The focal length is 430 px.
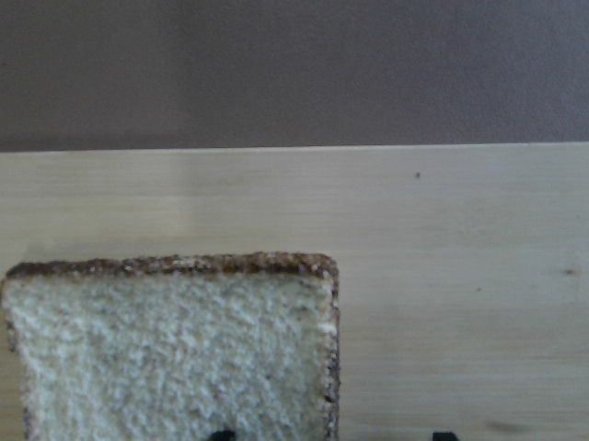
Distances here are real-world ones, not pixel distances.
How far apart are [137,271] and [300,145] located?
0.072 meters

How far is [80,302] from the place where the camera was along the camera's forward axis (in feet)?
0.450

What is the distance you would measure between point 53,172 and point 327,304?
0.107m

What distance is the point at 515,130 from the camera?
15.6 cm

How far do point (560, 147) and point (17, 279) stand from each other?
186 mm

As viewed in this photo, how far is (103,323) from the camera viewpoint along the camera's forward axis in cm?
13.8

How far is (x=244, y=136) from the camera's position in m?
0.159

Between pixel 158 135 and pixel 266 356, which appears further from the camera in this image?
pixel 158 135

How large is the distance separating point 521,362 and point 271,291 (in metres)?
0.092

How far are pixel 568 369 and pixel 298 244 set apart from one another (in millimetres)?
105

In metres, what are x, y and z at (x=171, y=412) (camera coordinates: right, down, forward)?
(-0.041, 0.064, 0.141)

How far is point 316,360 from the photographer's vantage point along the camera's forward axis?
0.454 ft

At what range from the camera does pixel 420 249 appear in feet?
0.485

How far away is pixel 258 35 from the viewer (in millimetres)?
157

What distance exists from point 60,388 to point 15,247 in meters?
0.053

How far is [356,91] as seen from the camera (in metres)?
0.157

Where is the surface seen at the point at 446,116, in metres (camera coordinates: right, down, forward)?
(0.056, -0.038, 0.157)

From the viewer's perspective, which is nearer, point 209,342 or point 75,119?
point 209,342

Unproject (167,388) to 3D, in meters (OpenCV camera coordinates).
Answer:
(-0.042, 0.056, 0.140)

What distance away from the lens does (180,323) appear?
0.454ft

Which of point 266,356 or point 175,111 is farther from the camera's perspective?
point 175,111
